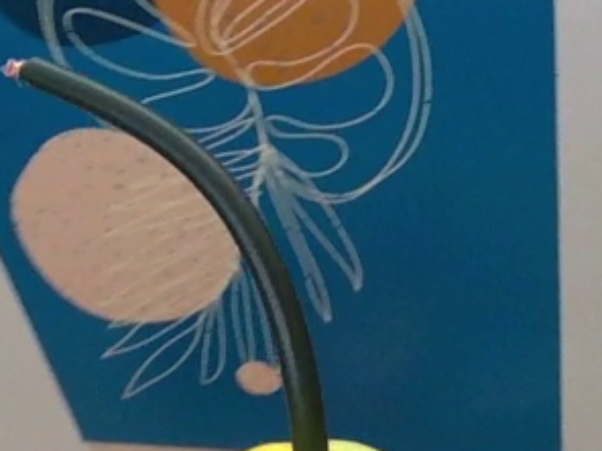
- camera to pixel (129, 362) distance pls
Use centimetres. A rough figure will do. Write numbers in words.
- Sixty-six centimetres.
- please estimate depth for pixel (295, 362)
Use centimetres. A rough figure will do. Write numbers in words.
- Eight centimetres.
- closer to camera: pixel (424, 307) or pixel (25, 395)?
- Pixel (424, 307).
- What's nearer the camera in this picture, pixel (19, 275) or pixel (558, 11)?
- Pixel (558, 11).
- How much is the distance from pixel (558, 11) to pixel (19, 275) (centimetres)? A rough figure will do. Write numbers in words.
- Forty-four centimetres.
